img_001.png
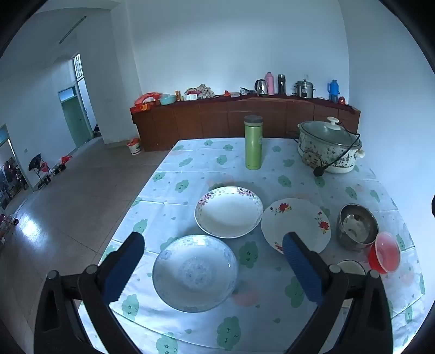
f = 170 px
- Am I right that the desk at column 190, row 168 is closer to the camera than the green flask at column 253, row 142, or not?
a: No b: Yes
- a
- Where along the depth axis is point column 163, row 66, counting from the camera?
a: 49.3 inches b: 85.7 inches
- b
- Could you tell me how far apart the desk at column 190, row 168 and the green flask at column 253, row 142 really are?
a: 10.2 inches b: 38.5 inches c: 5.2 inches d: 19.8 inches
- a
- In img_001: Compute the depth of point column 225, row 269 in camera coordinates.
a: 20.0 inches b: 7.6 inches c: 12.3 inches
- c
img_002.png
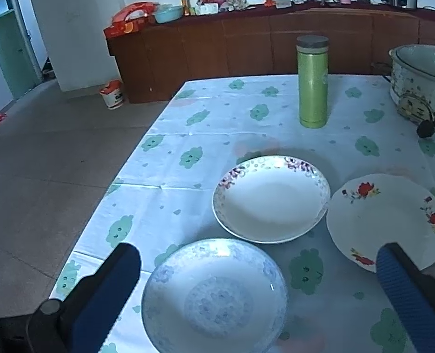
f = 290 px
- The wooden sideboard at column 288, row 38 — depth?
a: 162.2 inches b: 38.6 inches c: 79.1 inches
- c
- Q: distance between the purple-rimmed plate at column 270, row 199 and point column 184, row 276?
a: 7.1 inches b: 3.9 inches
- a
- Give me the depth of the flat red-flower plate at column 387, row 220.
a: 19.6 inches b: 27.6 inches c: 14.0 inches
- c
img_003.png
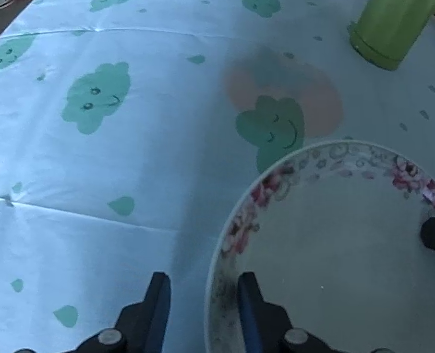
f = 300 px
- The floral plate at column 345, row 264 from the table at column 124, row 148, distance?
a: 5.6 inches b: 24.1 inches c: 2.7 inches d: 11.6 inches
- a
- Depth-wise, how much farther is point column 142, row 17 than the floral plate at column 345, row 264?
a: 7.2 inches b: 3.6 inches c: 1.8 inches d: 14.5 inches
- b
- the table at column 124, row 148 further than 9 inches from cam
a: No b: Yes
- a
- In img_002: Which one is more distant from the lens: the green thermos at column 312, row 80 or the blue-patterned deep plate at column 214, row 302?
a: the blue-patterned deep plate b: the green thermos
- b
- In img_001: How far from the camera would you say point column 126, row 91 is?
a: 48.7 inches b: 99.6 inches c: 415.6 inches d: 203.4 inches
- b
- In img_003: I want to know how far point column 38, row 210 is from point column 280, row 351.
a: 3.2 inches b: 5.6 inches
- b
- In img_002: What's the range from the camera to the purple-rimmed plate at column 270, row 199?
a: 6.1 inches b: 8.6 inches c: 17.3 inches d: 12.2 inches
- c
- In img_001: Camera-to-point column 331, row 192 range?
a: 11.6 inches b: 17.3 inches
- b
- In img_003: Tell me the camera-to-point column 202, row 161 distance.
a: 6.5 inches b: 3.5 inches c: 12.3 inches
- a
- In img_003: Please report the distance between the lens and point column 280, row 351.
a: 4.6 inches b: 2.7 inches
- b
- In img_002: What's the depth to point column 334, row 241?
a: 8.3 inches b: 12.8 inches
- b
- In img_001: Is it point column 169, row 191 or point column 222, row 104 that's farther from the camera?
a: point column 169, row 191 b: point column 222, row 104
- b
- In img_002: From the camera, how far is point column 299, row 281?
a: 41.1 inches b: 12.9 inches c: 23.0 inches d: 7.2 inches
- b
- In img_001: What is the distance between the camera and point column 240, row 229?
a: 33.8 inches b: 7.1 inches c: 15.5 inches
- c
